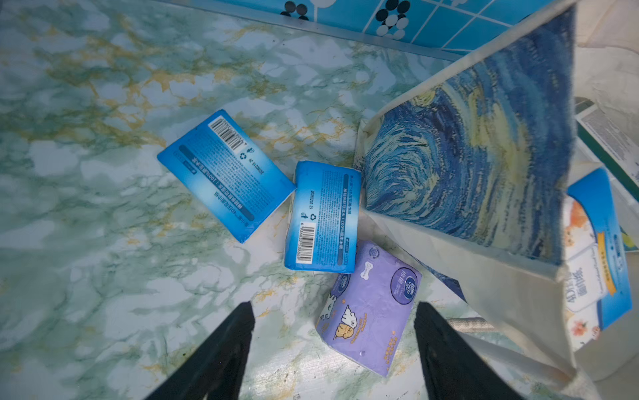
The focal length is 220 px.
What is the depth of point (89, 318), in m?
0.26
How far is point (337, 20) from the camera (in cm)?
43.5
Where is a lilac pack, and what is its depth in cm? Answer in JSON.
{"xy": [362, 320], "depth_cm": 29.4}
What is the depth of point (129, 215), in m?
0.28
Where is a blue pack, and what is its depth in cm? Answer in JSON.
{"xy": [214, 159], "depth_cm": 26.0}
